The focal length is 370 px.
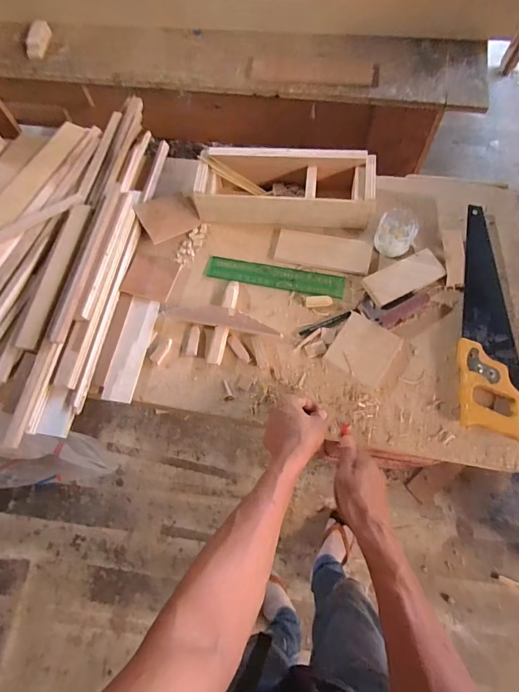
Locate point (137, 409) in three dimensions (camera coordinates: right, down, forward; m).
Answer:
(-0.440, 0.231, 1.346)

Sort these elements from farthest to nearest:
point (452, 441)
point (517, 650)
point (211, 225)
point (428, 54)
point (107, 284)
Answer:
point (517, 650)
point (428, 54)
point (211, 225)
point (107, 284)
point (452, 441)

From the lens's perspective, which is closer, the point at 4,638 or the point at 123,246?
the point at 123,246

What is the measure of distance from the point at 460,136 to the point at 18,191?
1.950m

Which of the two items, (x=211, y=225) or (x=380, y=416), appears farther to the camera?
(x=211, y=225)

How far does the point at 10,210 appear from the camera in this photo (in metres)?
0.681

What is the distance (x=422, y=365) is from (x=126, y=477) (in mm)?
1081

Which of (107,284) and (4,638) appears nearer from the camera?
(107,284)

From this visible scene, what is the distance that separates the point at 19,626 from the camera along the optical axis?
1.147m

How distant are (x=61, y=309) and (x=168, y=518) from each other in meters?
0.892

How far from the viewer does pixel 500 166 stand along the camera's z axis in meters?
1.799

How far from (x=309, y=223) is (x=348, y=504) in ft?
1.626

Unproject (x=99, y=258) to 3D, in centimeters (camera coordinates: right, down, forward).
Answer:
(-27.7, -15.1, 64.3)

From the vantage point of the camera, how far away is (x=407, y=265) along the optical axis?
65.5 cm

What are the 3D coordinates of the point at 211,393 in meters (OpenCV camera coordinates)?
(-0.079, 0.078, 0.608)

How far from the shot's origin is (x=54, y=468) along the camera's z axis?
49.06 inches

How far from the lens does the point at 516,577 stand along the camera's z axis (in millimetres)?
1165

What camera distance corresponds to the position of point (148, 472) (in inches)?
50.93

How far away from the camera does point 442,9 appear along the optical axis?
33.95 inches

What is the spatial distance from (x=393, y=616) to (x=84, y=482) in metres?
1.180

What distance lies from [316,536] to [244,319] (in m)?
0.930

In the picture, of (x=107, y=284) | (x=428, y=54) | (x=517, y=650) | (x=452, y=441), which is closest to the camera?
(x=452, y=441)

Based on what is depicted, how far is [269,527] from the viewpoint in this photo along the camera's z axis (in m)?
0.390
